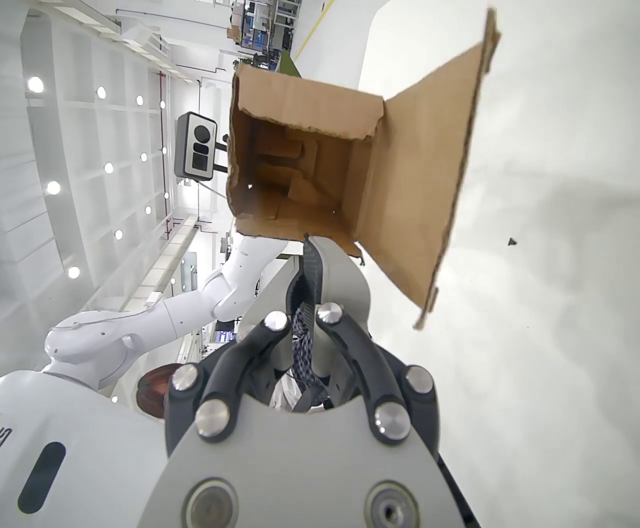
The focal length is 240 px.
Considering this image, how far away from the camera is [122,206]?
451.8 cm

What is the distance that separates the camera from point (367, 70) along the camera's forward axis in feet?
1.628

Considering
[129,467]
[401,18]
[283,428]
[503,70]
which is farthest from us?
[401,18]

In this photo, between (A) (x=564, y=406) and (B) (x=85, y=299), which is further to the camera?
(B) (x=85, y=299)

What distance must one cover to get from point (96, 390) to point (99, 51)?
18.655 ft

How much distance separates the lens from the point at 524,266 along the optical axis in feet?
0.664

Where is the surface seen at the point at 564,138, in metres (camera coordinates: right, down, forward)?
(0.199, -0.094, 0.172)

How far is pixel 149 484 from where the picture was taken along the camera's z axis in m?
0.246

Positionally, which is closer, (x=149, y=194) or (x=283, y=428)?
(x=283, y=428)

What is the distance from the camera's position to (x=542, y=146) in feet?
0.618

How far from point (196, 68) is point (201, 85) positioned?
35.6 cm

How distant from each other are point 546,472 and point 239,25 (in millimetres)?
6183

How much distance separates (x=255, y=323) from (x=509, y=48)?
0.340 m

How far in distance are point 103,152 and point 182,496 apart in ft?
18.648

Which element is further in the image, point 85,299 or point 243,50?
point 243,50

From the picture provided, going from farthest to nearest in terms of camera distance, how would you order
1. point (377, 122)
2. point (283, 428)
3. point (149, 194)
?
point (149, 194) > point (377, 122) > point (283, 428)

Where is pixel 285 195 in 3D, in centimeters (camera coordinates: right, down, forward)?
(-2.6, -4.9, 19.7)

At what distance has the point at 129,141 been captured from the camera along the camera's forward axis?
452.1 centimetres

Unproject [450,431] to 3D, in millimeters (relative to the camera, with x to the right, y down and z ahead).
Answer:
(160, 212, 268)

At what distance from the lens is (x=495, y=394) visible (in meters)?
0.220

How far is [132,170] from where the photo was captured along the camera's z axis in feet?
15.458

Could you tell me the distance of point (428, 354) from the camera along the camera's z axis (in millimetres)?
311

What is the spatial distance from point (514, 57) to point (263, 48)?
593.6cm
